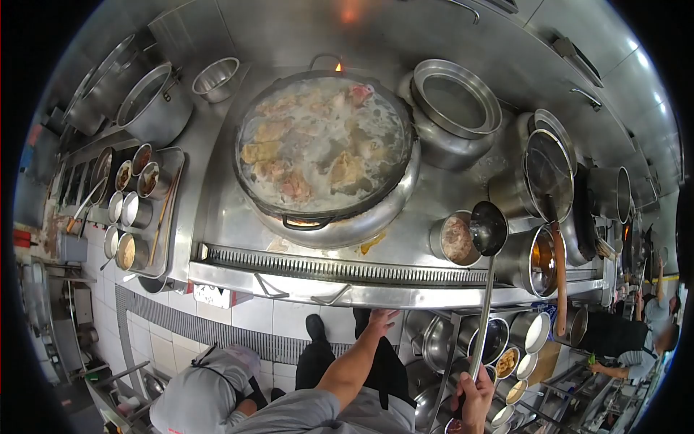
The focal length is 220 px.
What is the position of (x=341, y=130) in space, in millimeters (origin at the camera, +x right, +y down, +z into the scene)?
(-31, -244, 500)

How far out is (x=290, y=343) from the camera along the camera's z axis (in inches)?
51.85

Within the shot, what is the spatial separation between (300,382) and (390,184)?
642 mm

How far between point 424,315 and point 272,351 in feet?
3.269

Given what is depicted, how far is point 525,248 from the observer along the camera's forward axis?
1.668 feet

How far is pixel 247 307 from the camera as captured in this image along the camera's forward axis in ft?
4.063

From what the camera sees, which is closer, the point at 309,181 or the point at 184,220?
the point at 309,181

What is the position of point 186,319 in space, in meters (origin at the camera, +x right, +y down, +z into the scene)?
(-1.194, 0.627, 1.163)

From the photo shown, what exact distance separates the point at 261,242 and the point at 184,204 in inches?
11.27

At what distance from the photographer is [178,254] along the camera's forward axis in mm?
507

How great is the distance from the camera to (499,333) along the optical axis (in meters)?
0.537

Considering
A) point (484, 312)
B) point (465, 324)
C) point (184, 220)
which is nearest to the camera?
point (484, 312)

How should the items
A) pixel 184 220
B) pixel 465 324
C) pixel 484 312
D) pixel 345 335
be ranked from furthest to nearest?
pixel 345 335 → pixel 465 324 → pixel 184 220 → pixel 484 312

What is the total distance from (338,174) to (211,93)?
607 mm

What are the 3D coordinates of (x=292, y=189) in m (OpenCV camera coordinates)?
(-0.127, -0.088, 0.447)

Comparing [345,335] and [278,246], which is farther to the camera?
[345,335]

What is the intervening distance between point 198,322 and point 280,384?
2.307 feet

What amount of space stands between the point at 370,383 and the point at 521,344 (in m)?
0.568

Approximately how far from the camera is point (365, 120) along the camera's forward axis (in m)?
0.507

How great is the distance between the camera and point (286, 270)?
24.30 inches

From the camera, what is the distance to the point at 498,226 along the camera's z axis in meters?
0.498

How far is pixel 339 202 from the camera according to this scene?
47.8cm
